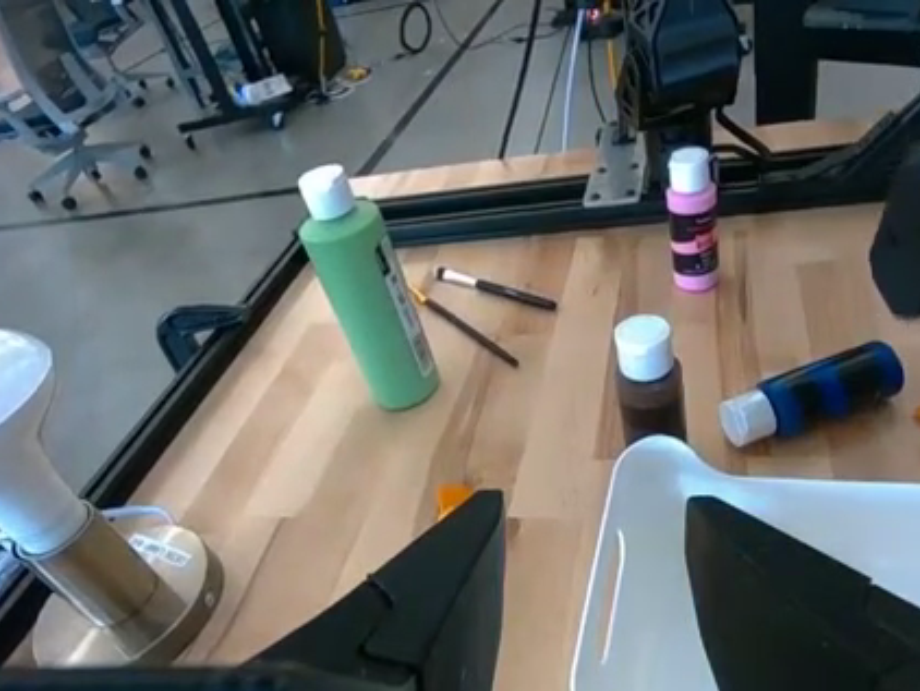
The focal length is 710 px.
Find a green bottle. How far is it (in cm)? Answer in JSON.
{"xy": [367, 288], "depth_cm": 42.7}
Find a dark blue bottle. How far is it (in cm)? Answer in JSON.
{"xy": [822, 393], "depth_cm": 38.3}
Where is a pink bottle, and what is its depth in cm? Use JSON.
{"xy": [692, 219], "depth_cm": 48.7}
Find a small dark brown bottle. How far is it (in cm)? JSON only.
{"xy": [646, 376], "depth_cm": 34.1}
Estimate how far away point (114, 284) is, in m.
2.682
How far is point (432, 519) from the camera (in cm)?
40.8
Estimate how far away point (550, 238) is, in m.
0.628
